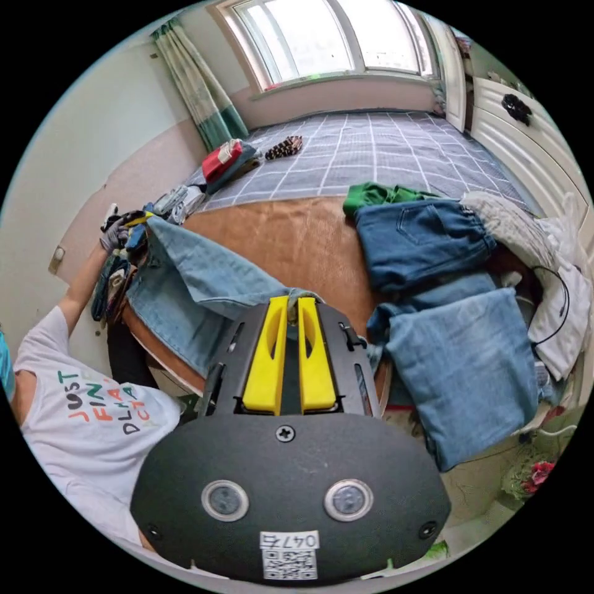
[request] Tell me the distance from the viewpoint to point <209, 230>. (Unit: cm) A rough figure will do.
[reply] Its depth is about 86 cm.
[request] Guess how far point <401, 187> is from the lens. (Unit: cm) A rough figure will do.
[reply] It's roughly 50 cm from the lens.
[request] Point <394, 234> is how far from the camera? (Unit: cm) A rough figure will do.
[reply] It's 44 cm away.
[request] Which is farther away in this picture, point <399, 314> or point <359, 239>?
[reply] Point <359, 239> is farther.
